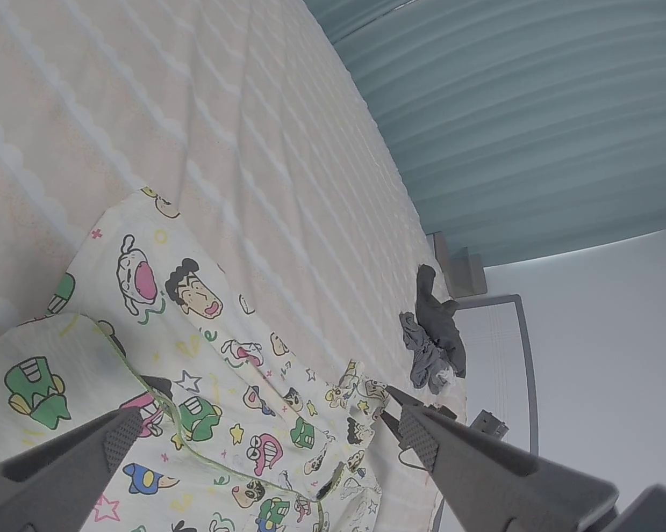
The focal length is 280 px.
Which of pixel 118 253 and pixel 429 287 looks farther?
pixel 429 287

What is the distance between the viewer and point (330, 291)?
0.472 m

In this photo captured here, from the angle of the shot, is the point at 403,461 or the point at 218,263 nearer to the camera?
the point at 218,263

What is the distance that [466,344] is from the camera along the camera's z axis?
159.7 cm

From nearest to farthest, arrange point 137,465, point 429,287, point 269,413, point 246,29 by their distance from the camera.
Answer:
point 137,465 < point 269,413 < point 246,29 < point 429,287

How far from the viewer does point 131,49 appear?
0.212m

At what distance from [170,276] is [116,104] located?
0.183 meters

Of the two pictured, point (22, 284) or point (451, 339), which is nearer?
point (22, 284)

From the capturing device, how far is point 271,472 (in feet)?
0.872

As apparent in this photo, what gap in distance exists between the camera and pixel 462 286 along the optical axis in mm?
1848

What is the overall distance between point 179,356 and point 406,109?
1454 millimetres

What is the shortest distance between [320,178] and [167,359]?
43.6 cm

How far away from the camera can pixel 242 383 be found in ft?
0.835

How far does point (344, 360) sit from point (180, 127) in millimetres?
423

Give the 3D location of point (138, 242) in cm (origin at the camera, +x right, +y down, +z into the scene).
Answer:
(-14.7, -1.9, 18.0)

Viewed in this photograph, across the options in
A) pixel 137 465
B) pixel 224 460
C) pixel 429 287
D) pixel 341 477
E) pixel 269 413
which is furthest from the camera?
pixel 429 287

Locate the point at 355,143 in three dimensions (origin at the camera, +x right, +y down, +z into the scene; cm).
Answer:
(7.2, -35.2, 78.1)

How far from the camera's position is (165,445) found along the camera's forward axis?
6.61 inches

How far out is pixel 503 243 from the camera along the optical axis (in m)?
1.760

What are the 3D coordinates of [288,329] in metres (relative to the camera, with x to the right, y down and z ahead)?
(-0.056, 0.083, 0.353)

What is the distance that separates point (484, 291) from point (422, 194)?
78.7cm

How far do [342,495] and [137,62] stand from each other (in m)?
0.690

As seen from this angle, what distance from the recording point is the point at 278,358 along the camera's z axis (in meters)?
0.316
